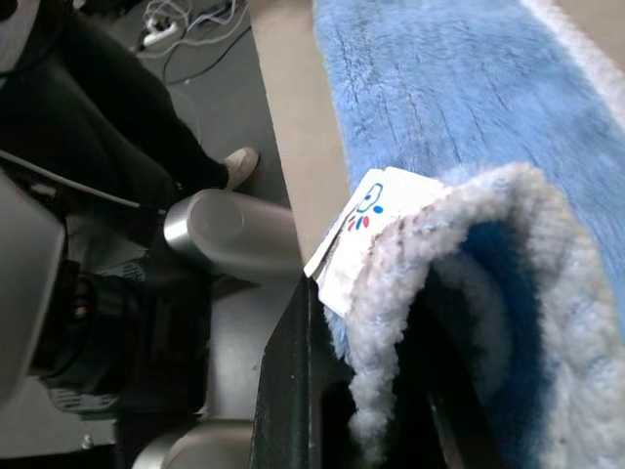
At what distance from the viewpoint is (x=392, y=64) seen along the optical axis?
183 mm

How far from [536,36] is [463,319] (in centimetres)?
15.5

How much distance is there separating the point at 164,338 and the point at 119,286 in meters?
0.059

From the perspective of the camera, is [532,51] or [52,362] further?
[52,362]

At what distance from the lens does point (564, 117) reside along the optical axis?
147mm

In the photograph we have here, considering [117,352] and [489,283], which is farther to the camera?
[117,352]

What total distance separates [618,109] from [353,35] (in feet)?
0.411

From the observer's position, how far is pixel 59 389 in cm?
29.6

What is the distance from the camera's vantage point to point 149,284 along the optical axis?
335 mm

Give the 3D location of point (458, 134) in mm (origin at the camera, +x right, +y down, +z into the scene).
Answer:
(61, -40, 155)

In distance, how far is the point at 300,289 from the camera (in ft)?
0.232

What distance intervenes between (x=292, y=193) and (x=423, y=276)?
0.166 m

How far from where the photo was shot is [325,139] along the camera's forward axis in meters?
0.219

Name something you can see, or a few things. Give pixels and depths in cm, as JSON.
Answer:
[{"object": "small white tag", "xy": [362, 229], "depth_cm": 7.2}]

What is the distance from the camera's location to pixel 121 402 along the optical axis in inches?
12.06

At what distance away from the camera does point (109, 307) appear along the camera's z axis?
29.8cm

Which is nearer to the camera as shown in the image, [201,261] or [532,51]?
[532,51]

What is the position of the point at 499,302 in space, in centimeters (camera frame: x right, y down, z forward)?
(3.5, 1.3, 7.0)
